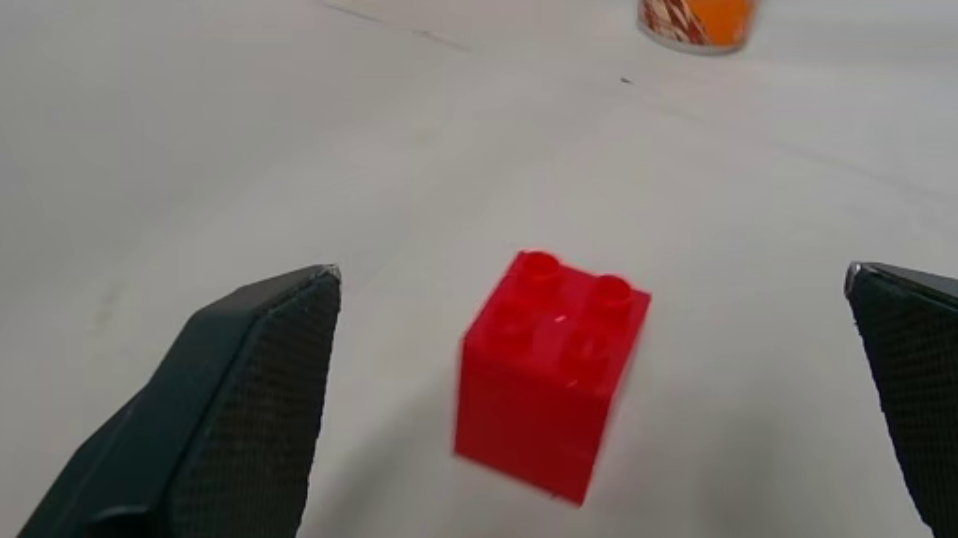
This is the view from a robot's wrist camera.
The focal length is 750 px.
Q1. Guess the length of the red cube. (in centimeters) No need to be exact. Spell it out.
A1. five centimetres

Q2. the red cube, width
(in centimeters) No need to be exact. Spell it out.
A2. three centimetres

